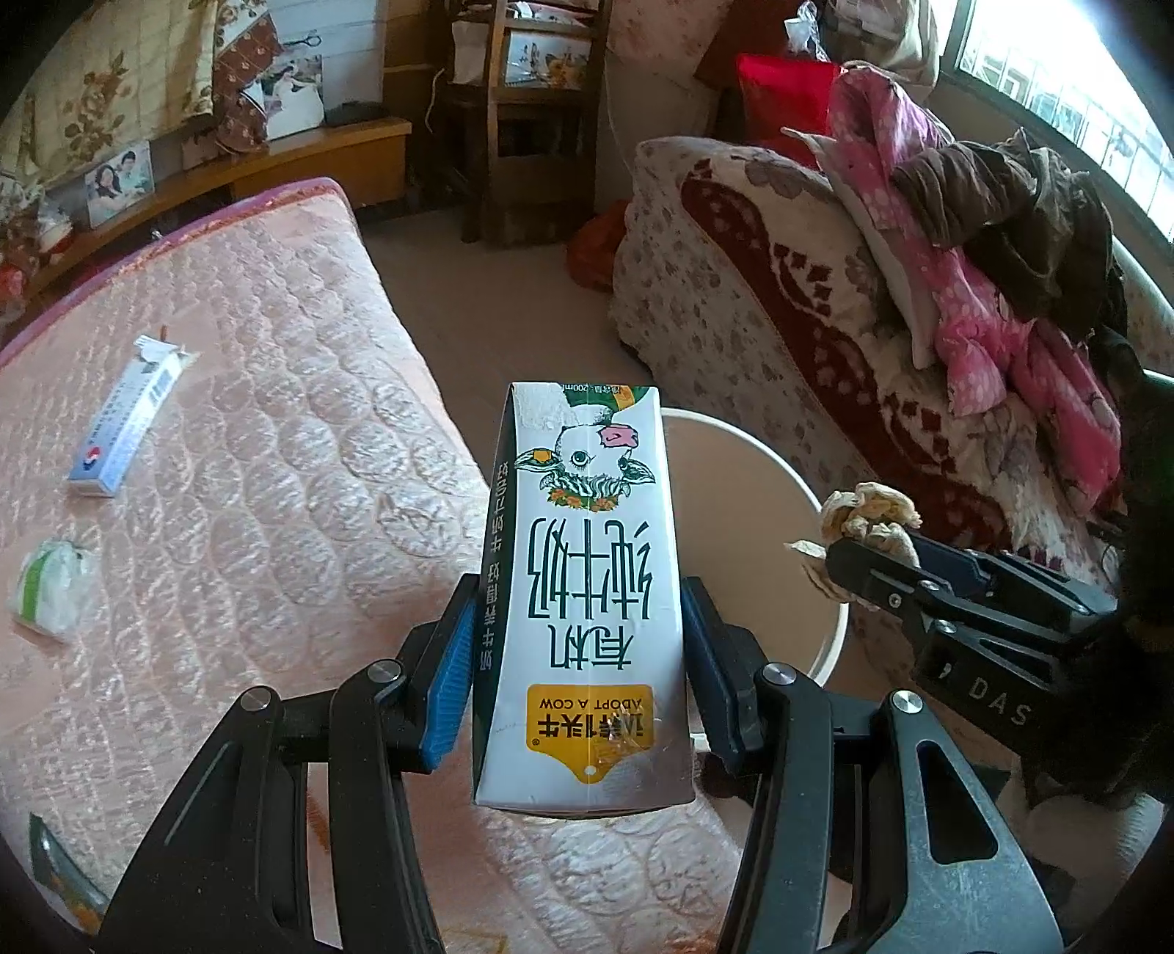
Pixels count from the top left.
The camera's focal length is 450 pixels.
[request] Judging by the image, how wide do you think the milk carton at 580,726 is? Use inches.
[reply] 1.8 inches
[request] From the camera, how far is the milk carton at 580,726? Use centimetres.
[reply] 8.3 centimetres
